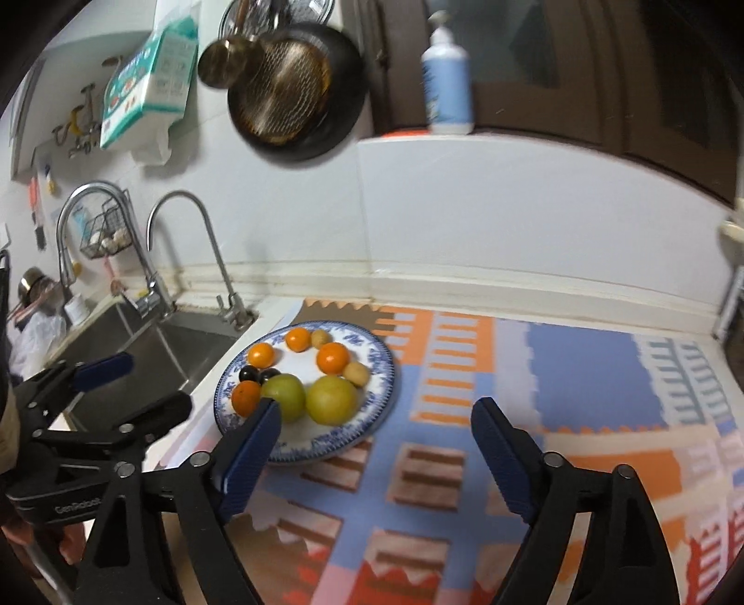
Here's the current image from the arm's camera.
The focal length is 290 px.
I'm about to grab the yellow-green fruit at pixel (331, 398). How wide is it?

5 cm.

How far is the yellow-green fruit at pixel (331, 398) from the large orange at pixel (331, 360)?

6 cm.

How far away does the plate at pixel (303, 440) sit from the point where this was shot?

25 cm.

